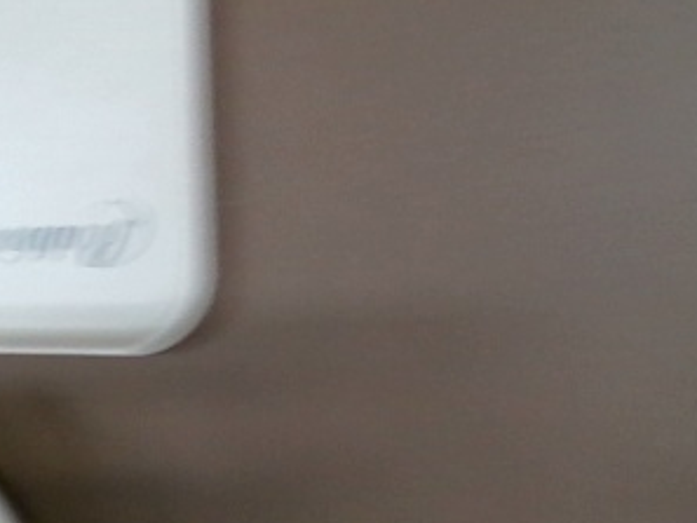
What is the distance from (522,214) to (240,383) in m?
0.122

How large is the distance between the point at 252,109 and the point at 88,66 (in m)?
0.070

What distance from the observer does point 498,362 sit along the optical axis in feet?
1.111

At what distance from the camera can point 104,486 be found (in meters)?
0.366

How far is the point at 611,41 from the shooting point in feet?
1.082

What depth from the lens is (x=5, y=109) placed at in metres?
0.363

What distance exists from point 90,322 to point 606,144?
0.204m

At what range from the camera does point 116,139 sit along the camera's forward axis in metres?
0.356

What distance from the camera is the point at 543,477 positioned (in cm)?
33.7

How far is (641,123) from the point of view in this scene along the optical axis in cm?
32.9

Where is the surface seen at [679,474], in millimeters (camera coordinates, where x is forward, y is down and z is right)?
(330, 74, 112)

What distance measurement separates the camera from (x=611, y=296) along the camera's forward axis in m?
0.332

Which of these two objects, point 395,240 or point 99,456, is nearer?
point 395,240

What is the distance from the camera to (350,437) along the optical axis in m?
0.349

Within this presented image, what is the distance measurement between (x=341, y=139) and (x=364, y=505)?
139 millimetres

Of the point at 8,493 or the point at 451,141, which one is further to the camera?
the point at 8,493

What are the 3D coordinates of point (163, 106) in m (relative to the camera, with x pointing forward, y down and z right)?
(0.353, -0.061, -0.073)

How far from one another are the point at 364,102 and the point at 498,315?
0.301 ft

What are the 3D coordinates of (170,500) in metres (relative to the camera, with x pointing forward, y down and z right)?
(0.361, 0.098, -0.073)

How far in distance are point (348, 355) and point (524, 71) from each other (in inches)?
4.70
